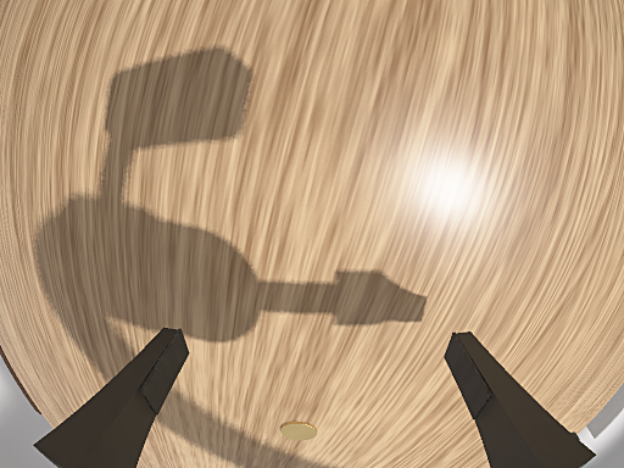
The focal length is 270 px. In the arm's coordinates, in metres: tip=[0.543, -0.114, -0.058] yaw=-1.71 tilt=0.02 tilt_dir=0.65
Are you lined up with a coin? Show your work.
Coin: pixel (299, 430)
Where the gripper would land: (318, 315)
Offset right in the picture ≈ -0.010 m
Offset up in the picture ≈ -0.099 m
Picture right, in the arm's axes = (cos(yaw), sin(yaw)) = (cos(-1.71), sin(-1.71)) = (-0.139, -0.990)
Picture up, in the arm's axes = (-sin(yaw), cos(yaw)) = (0.990, -0.139)
Move = offset right × picture right + offset up × picture up = -0.010 × (-0.139, -0.990) + (-0.099) × (0.990, -0.139) = (-0.097, 0.024) m
Goal = tip + move = (0.543, -0.114) + (-0.097, 0.024) = (0.446, -0.090) m
Length of the move = √((-0.097)² + 0.024²) = 0.100 m
Lined up (within 0.02 m)? 0.100 ≥ 0.02, so no
